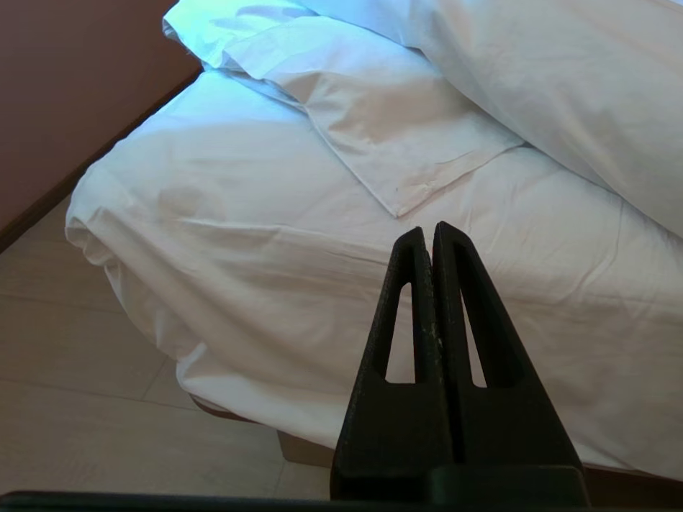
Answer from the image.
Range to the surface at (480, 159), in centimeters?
47.0 centimeters.
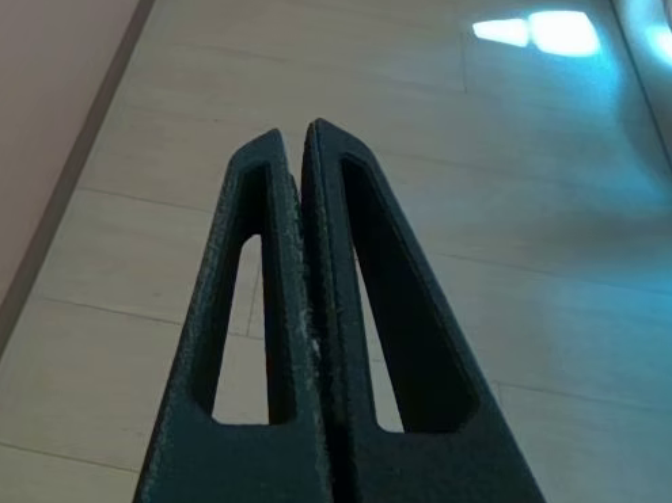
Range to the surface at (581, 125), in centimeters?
150.5 centimeters.
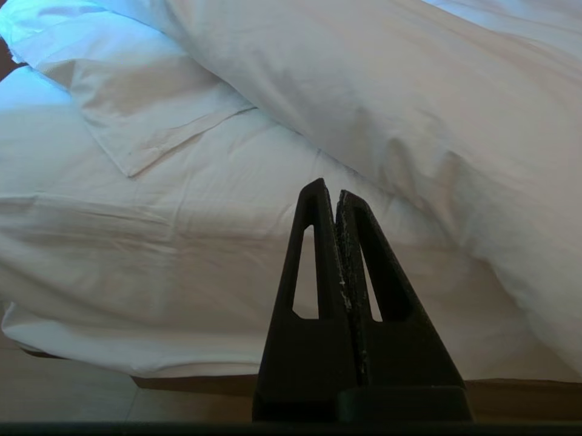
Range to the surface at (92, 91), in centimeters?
48.4 centimeters.
